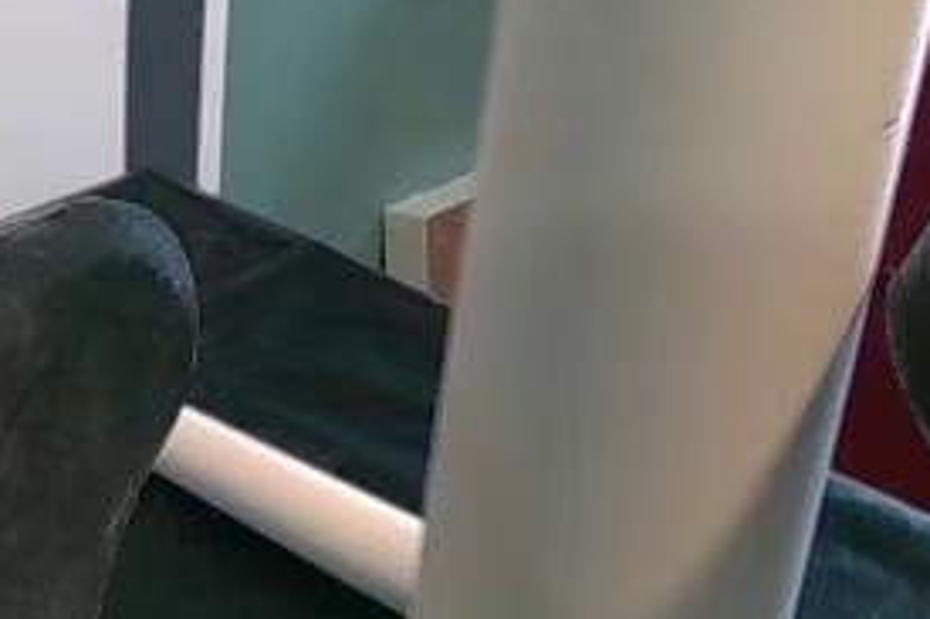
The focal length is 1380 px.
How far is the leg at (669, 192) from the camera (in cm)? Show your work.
True size: about 2.7 cm
Endpoints: (479, 163), (880, 226)
Apparent size = sqrt((880 - 479)^2 + (226 - 163)^2) = 406 px
Depth = focal length * true size / apparent size = 1380 * 2.7 / 406 = 9.2 cm
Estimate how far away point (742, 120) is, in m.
0.088
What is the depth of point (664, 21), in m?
0.087
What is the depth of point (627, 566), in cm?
9.1
